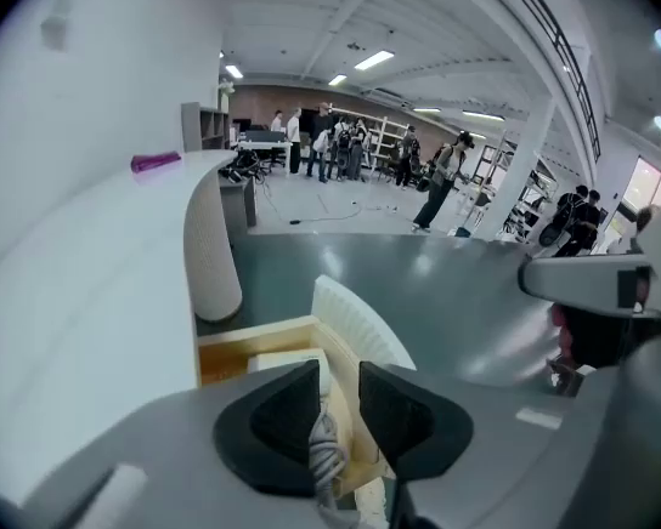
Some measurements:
**Question:** Report the depth value at pixel (281,146).
**Answer:** Looks like 3.63 metres.

**Question:** quick q: pixel (407,204) under 3 metres from the cam? (yes/no)
**Answer:** No.

**Question:** Depth check: is pixel (218,141) in front of pixel (289,301) from the camera's point of view? (yes/no)
**Answer:** No.

**Question:** Could you estimate how far pixel (342,336) is from the camera?
**Answer:** 0.23 metres, roughly.

**Question:** I need to know which of pixel (309,300) and pixel (333,137) is farther from the camera.
**Answer:** I'd go with pixel (333,137).

